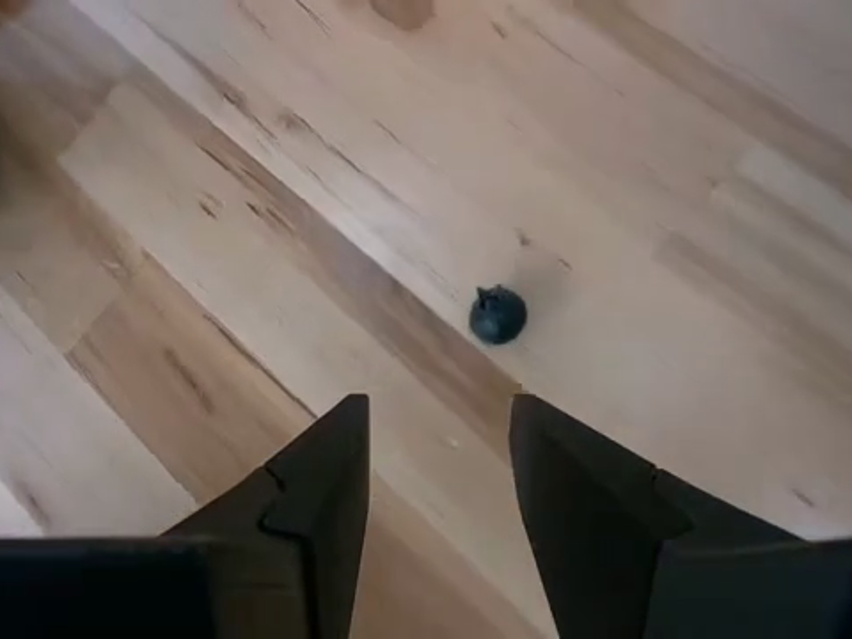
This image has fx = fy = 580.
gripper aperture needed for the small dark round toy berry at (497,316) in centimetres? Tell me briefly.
1.4 cm or so.
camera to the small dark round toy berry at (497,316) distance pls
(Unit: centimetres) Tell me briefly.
14.6 cm or so.
